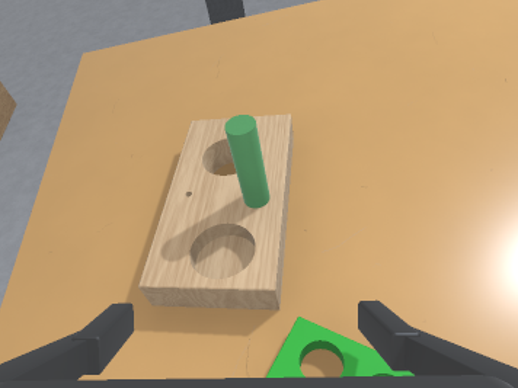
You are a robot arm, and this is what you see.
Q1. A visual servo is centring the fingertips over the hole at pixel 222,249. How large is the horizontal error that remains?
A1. 4.7 centimetres.

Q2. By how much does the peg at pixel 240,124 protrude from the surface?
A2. 5.0 centimetres.

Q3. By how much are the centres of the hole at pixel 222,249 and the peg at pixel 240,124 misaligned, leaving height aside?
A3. 3.7 centimetres.

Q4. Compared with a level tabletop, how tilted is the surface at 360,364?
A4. 0°.

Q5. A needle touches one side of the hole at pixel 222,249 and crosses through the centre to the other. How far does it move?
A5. 3.4 centimetres.

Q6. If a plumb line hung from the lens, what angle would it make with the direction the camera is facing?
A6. 44°.

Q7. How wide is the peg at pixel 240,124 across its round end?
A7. 1.5 centimetres.

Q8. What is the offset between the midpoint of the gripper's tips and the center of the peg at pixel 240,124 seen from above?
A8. 7.7 centimetres.

